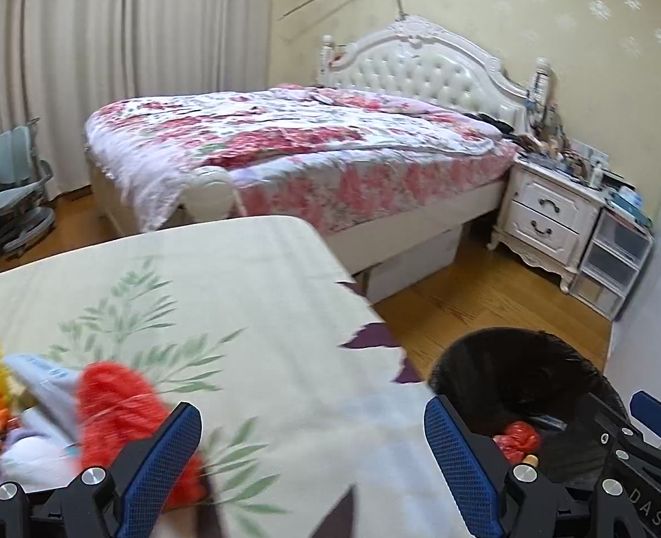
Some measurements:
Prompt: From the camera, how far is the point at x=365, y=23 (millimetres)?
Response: 2255 mm from the camera.

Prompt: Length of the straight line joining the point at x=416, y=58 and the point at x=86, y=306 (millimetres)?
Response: approx 2468 mm

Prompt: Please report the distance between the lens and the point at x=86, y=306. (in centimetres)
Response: 23.7 cm.

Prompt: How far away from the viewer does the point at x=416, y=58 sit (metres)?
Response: It's roughly 2.013 m from the lens.

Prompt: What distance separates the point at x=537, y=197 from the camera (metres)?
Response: That's 1.485 m.

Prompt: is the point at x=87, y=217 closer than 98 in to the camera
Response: Yes

